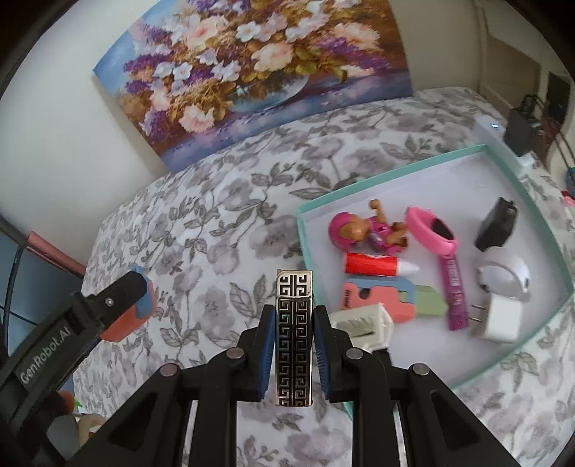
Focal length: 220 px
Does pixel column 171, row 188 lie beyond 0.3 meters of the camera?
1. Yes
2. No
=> 1
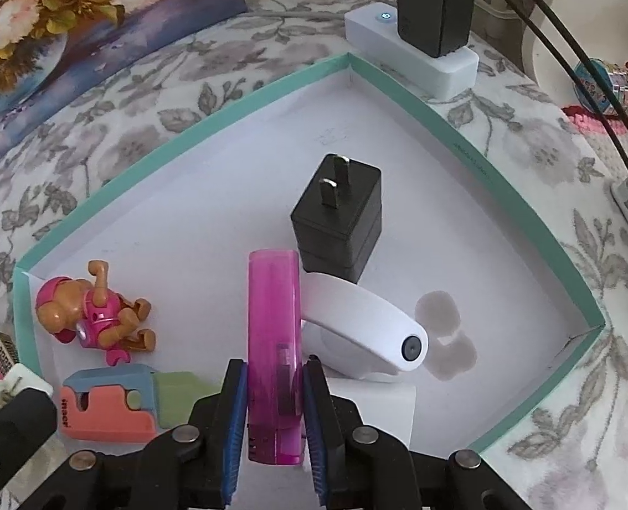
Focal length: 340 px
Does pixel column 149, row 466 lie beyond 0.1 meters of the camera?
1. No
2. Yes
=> 1
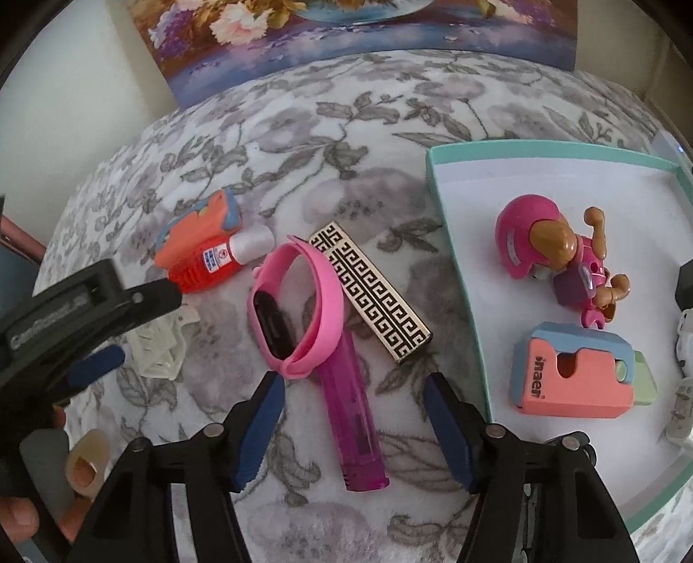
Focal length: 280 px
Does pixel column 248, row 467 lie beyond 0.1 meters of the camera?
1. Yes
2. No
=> 2
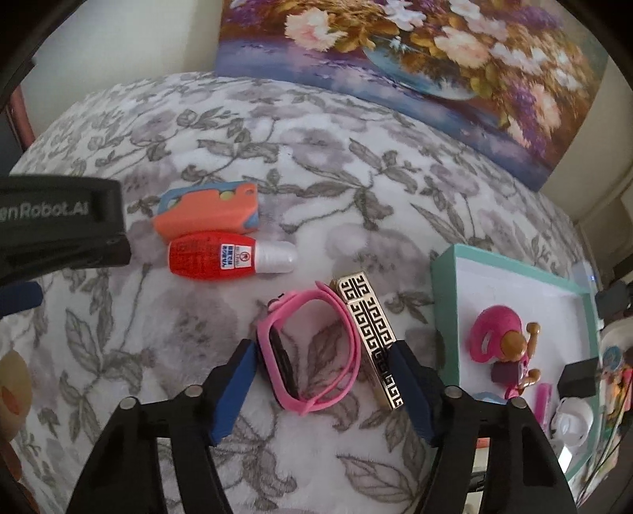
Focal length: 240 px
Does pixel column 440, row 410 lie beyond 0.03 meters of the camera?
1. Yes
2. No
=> 1
